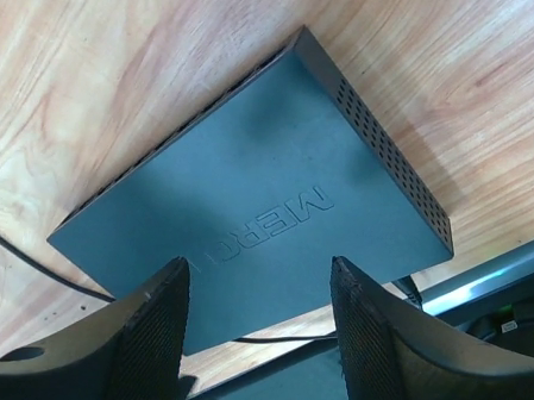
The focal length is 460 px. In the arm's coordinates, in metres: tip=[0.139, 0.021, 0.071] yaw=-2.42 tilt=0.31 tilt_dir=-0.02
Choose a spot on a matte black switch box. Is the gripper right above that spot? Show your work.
Matte black switch box: pixel (283, 177)
Where the gripper would land: (282, 203)
Gap right in the picture: about 0.000 m
Gap up in the picture: about 0.012 m
Picture right, in the arm's axes = (cos(yaw), sin(yaw)) = (cos(-2.42), sin(-2.42)) = (-0.751, -0.661)
Picture up, in the arm's axes = (-sin(yaw), cos(yaw)) = (0.661, -0.751)
Move = gap right * picture right + gap up * picture up = 0.000 * (-0.751, -0.661) + 0.012 * (0.661, -0.751) = (0.008, -0.009) m
New position = tip + move = (0.139, 0.021) + (0.008, -0.009) = (0.147, 0.012) m
Length of the move = sqrt(0.008^2 + (-0.009)^2) = 0.012 m
Lined up (within 0.02 m)? 0.012 < 0.02, so yes
